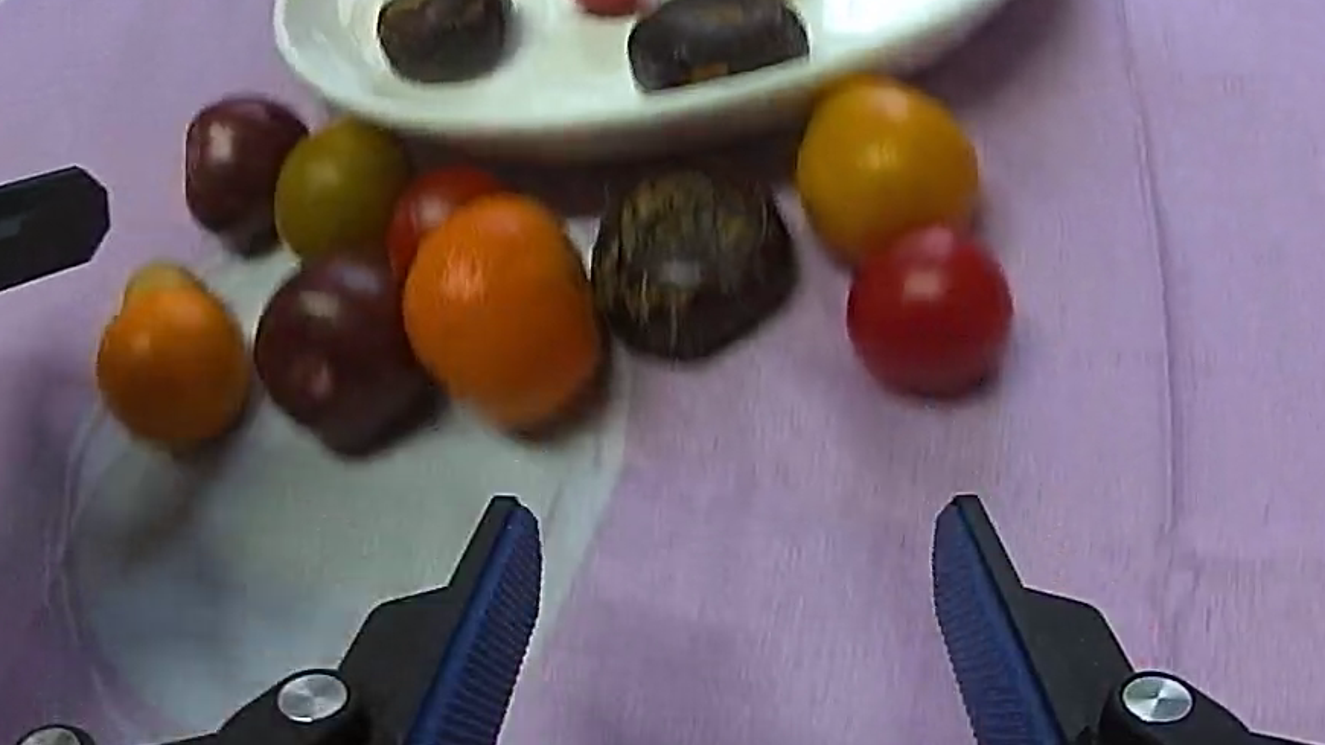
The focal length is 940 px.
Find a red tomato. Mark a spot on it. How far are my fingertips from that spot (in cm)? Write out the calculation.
Where the fingertips would meet: at (747, 538), depth ≈ 12.9 cm
Red tomato: at (929, 306), depth ≈ 16.1 cm
Ahead = object depth - fingertip depth = 16.1 - 12.9 = 3.2 cm
Right of the fingertips ≈ 3.2 cm
Down from the fingertips ≈ -3.2 cm
Total distance = √(ahead² + right² + down²) = √(3.2² + 3.2² + (-3.2)²) = 5.5 cm
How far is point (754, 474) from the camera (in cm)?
17.0
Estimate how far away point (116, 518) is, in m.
0.186
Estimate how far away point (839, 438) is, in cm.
17.2
